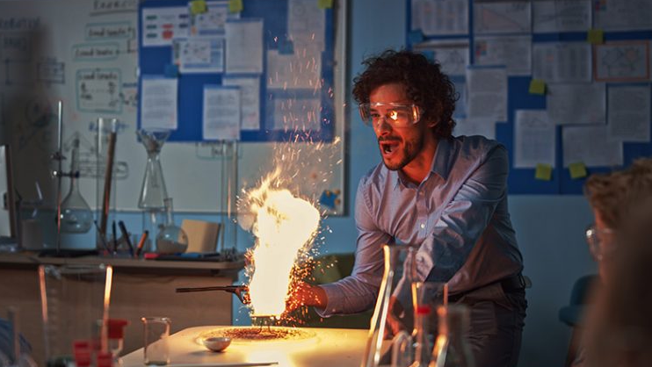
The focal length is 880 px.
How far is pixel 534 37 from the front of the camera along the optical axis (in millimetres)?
4855

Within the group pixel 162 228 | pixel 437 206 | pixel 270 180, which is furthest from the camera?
pixel 270 180

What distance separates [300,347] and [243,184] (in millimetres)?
2876

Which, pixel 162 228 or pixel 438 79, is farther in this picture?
pixel 162 228

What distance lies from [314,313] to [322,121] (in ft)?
6.99

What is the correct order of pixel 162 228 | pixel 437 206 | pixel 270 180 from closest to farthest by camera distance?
pixel 437 206
pixel 162 228
pixel 270 180

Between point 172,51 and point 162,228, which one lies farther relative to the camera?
point 172,51

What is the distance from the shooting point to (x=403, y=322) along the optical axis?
65.4 inches

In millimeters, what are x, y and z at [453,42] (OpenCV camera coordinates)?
(711, -784, 4929)

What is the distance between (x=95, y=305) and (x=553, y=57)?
3811 mm

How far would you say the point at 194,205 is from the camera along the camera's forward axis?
5.14m

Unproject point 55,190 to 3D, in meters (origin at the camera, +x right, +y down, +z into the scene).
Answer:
(-1.64, 0.05, 5.30)

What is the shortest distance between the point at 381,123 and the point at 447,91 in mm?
347

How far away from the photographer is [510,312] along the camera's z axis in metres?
2.76

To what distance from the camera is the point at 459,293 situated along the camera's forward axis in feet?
9.07

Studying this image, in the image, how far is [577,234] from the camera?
192 inches

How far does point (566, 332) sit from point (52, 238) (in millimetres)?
3048

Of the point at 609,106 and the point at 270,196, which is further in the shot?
the point at 609,106

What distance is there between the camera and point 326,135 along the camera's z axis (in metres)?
5.02

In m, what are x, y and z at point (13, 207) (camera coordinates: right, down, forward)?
(-1.46, 0.11, 4.10)

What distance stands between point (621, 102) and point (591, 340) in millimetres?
4411

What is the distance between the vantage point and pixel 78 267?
5.09 ft

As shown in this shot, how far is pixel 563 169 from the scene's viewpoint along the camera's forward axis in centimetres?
483
